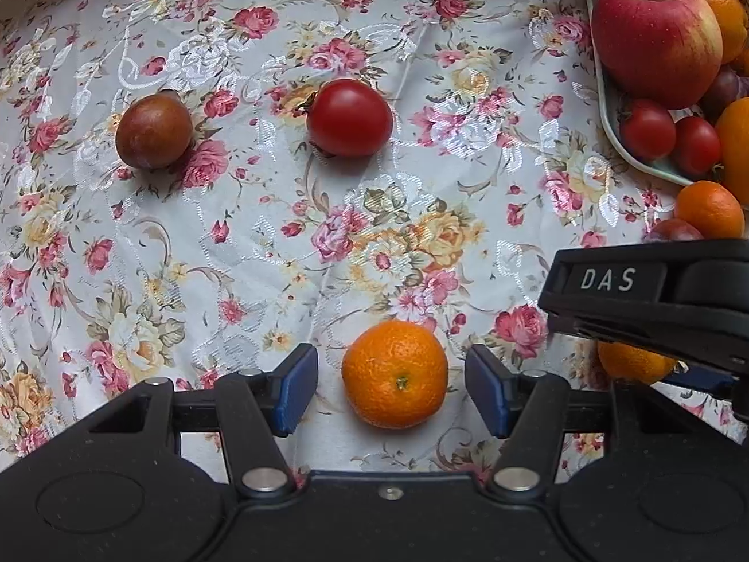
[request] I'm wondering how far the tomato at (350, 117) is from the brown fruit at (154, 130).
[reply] Close to 8.1 cm.
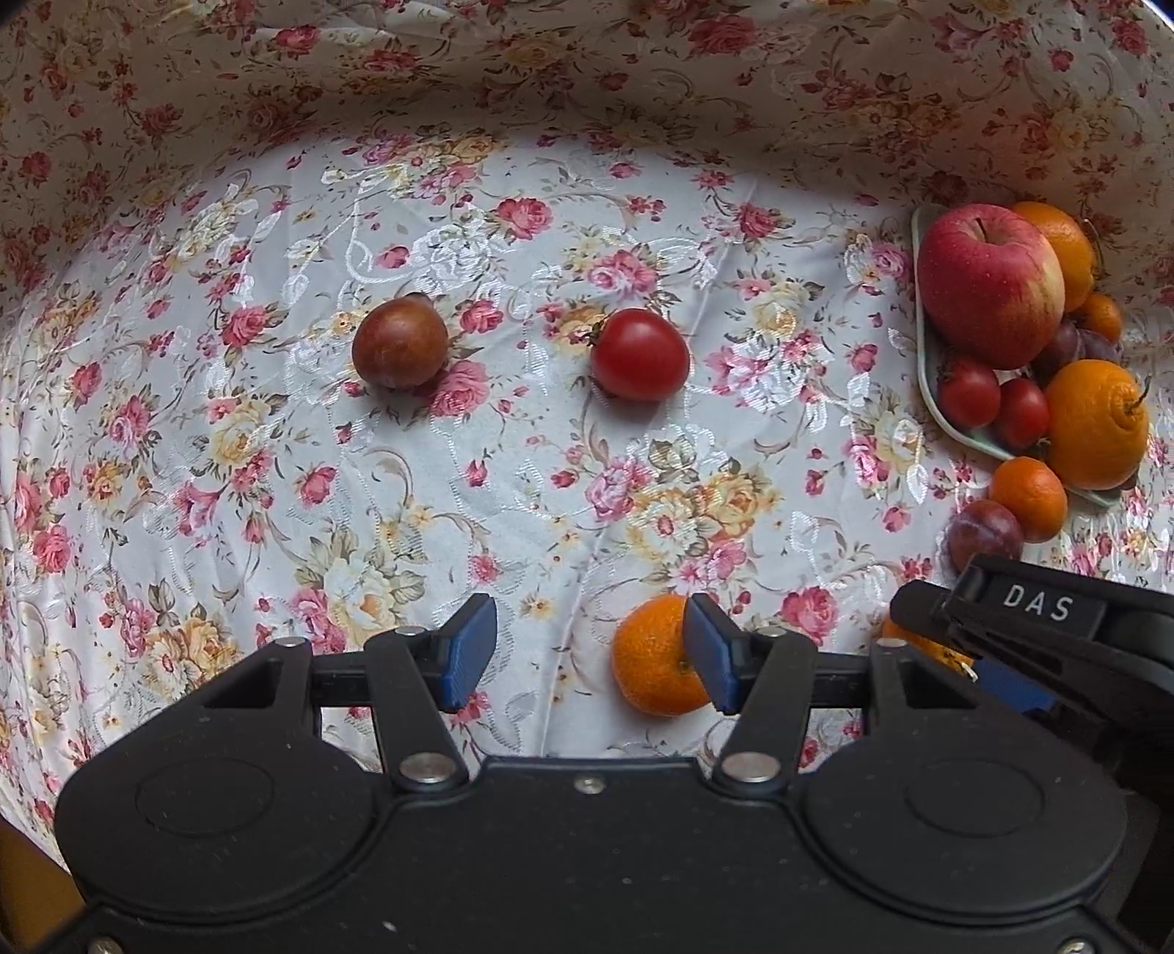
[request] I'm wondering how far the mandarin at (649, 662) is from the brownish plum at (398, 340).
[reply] Close to 13.2 cm.
